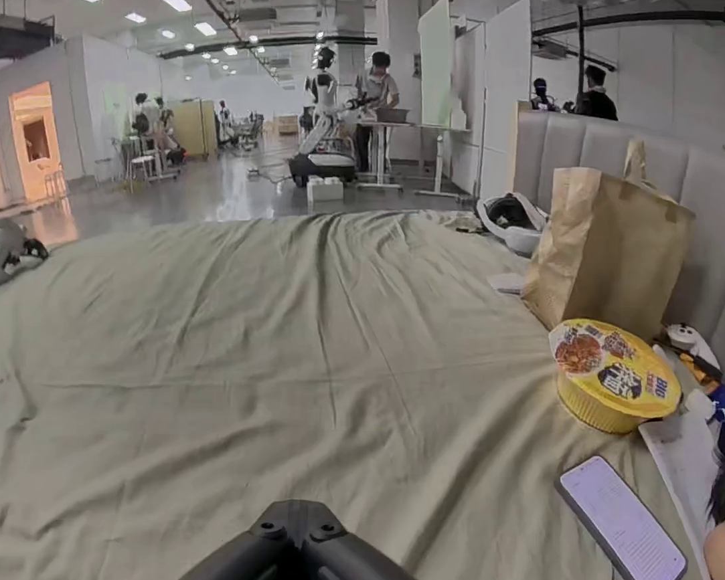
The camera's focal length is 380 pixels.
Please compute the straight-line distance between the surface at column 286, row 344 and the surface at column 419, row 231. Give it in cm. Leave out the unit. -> 59
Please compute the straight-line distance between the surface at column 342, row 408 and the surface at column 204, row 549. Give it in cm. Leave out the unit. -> 20
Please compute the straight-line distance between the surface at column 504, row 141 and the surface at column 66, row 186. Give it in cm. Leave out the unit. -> 680
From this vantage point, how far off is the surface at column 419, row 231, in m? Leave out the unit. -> 0.98
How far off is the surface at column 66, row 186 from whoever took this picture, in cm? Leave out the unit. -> 530
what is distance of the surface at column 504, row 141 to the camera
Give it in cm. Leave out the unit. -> 288
